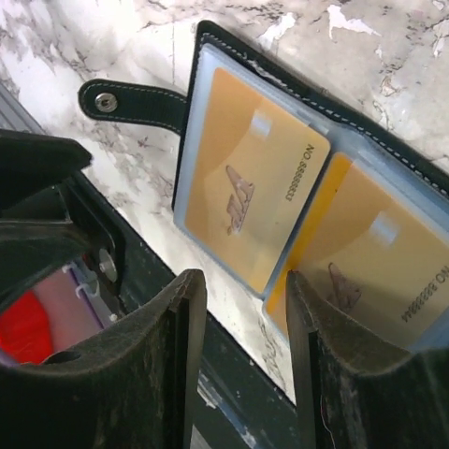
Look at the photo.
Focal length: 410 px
After mirroring the image top-to-bottom, is the gold credit card at pixel [381, 267] on the left or right side?
1: left
2: right
2
Relative to the gold credit card at pixel [381, 267], is steering to the right a move toward or away from it?
1: toward
2: away from
1
